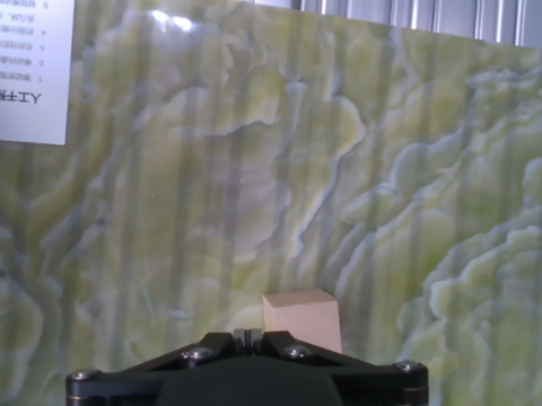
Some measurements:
At what distance from the camera does the spot at pixel x=305, y=112 appear (cm)?
42.1 centimetres

how far between the spot at pixel x=184, y=93 and the spot at pixel x=115, y=112
I need it in cm.
5.6 centimetres

In the actual world, the spot at pixel x=448, y=36 is how far from the spot at pixel x=431, y=378 (cm)?
29.4 centimetres

How far is the spot at pixel x=2, y=184 from where the picture was taken (cm)?
38.0 centimetres

